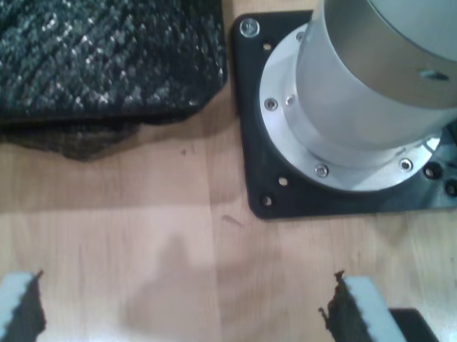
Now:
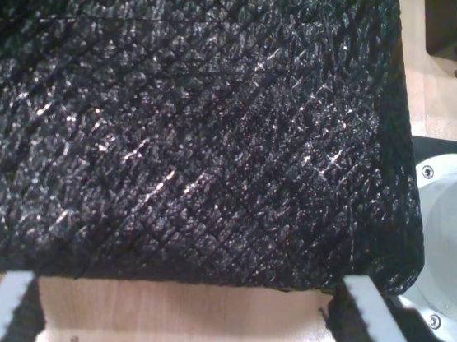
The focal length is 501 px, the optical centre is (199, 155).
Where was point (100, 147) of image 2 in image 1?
out of view
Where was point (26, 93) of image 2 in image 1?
out of view
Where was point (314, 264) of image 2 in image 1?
[109, 89]
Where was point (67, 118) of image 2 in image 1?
out of view
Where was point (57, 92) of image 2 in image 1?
out of view
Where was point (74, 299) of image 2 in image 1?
out of view
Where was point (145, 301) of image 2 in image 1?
[47, 186]
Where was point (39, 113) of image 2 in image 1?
out of view
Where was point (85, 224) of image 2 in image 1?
out of view
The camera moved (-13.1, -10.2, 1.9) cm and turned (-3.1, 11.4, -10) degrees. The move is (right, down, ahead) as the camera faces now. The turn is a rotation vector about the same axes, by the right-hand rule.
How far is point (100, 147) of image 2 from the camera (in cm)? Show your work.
In image 1: out of view, so can't triangulate
Depth ~ 19.5 cm
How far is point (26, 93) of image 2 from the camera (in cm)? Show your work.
In image 1: out of view, so can't triangulate
Depth ~ 19.2 cm
